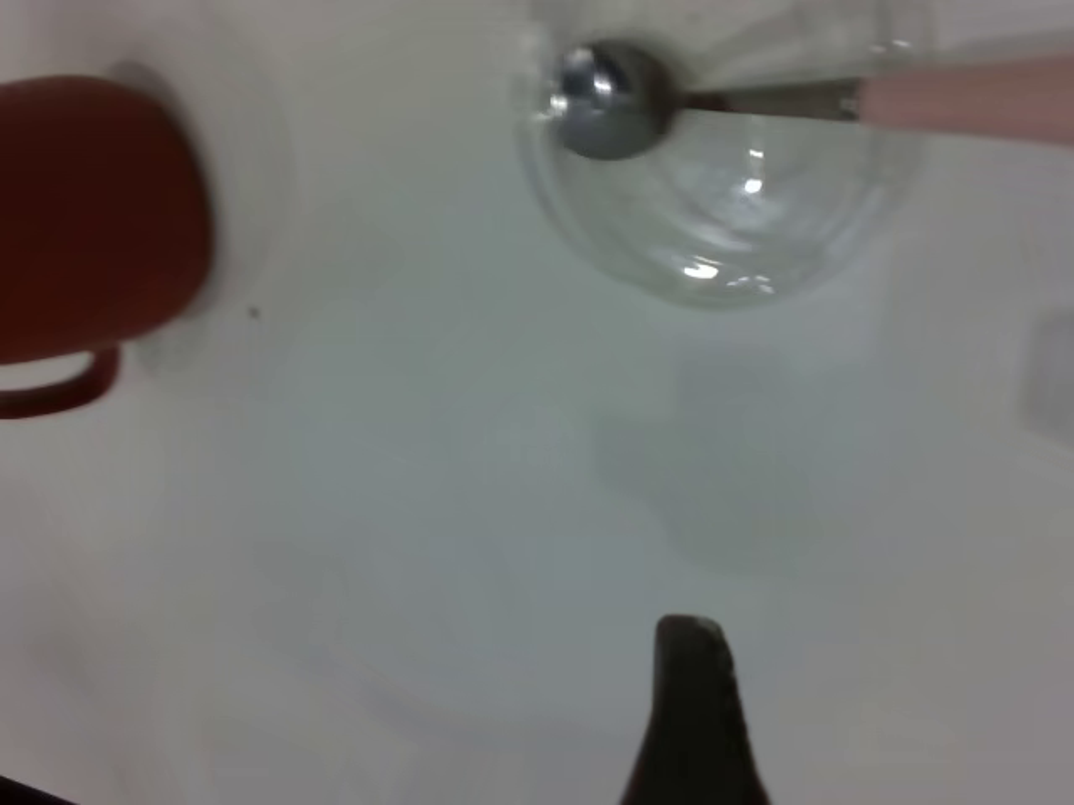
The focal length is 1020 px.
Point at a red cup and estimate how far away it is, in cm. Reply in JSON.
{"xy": [106, 218], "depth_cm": 32.2}
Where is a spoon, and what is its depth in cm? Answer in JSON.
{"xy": [616, 99], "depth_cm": 23.0}
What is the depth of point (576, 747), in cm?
32.4
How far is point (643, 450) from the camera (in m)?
0.265
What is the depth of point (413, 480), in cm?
33.0
